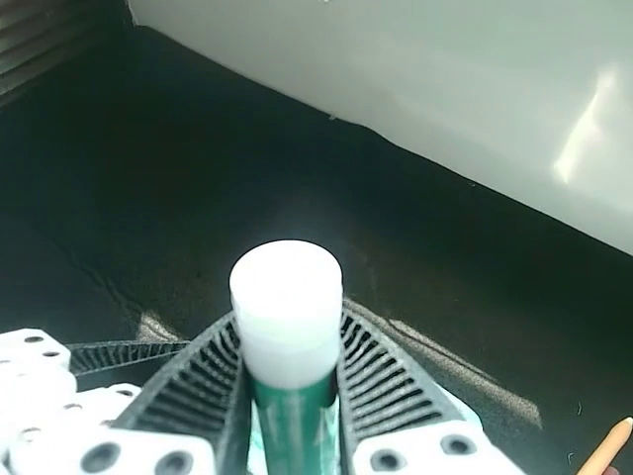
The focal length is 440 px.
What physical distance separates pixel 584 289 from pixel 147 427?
0.426m

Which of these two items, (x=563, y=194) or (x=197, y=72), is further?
(x=197, y=72)

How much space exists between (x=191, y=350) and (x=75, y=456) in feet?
0.114

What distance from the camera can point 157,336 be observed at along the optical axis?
1.289ft

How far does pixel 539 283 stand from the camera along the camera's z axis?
41.7 cm

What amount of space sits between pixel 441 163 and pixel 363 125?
0.108m

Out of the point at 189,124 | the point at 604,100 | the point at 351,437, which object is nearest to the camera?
the point at 351,437

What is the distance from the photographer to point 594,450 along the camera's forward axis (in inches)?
13.10

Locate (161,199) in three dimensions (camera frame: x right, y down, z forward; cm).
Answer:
(-18.3, -4.2, 48.9)

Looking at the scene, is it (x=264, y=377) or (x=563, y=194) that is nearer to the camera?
(x=264, y=377)

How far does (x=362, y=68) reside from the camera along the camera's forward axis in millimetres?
495

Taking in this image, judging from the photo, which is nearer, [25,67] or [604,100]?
[604,100]

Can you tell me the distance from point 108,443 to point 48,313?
1.317 ft

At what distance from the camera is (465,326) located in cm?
39.1

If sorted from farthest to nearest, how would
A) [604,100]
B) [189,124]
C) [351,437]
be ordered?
[189,124] > [604,100] > [351,437]

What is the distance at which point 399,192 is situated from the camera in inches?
19.17

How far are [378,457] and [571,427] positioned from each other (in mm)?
338

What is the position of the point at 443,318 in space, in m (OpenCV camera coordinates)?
(0.101, 0.071, 0.396)

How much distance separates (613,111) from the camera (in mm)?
368

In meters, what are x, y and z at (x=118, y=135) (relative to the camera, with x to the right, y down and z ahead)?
(-0.262, -0.127, 0.555)

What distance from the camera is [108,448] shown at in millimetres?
74

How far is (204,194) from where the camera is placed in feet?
1.614

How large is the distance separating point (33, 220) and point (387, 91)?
0.405 metres
